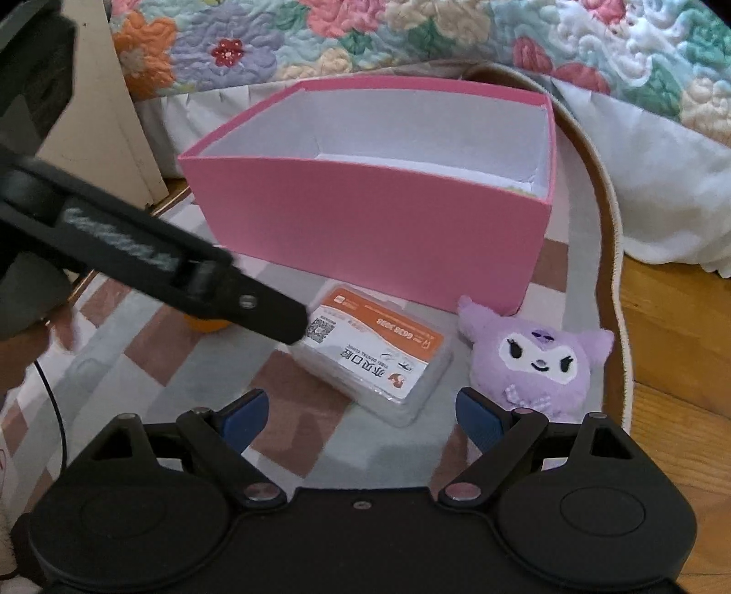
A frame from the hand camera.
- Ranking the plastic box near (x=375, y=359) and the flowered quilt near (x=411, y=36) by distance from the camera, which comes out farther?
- The flowered quilt is further.
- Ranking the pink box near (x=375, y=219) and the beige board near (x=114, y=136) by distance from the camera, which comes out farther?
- The beige board is further.
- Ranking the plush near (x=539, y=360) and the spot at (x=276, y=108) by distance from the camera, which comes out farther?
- The spot at (x=276, y=108) is further.
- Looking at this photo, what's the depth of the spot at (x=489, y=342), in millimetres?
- Around 184 millimetres.
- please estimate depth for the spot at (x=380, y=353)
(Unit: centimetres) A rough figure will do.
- Around 19 centimetres.
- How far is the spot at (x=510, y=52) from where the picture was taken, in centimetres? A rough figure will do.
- About 23 centimetres from the camera.
